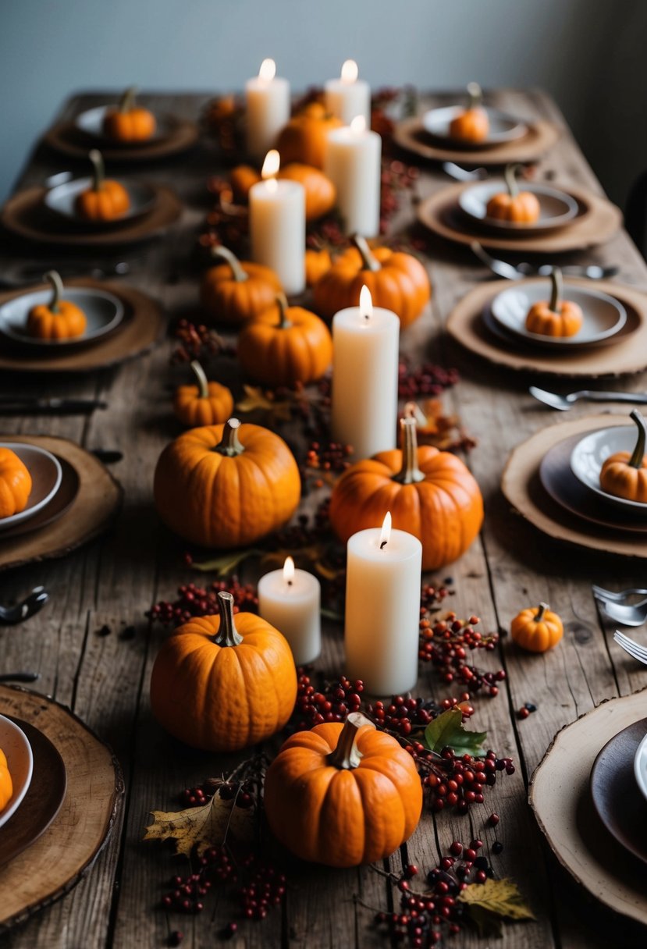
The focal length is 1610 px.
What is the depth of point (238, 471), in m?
1.715
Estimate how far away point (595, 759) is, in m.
1.412
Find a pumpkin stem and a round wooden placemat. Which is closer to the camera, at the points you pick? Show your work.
Pumpkin stem: pixel (227, 622), depth ≈ 145.3 cm
Round wooden placemat: pixel (546, 242), depth ≈ 244.2 cm
Depths: 145.3 < 244.2
Closer: pumpkin stem
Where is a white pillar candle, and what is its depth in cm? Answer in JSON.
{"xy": [382, 609], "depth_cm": 150.8}
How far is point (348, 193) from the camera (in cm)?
249.5
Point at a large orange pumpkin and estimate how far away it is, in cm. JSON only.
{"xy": [223, 680], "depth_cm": 144.2}
